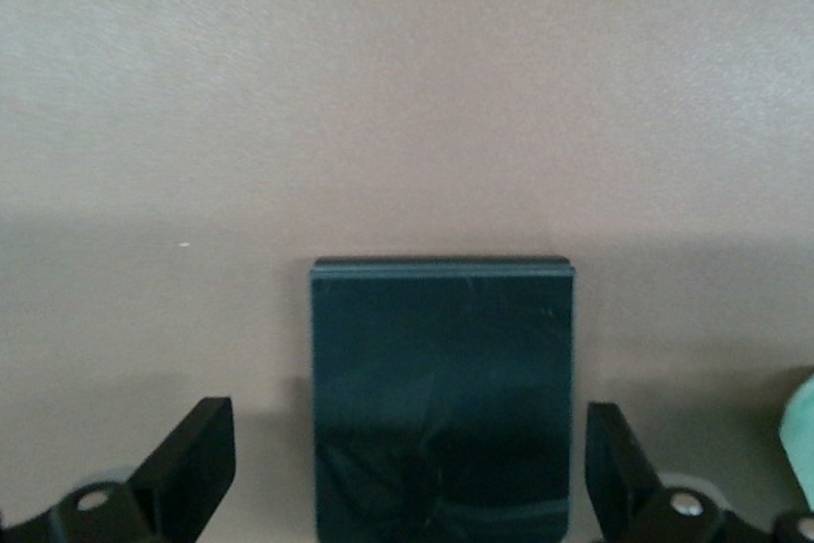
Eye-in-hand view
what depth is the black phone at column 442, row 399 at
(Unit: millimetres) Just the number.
166

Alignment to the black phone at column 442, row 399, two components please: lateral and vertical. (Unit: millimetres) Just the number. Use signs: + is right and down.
(+7, -4)

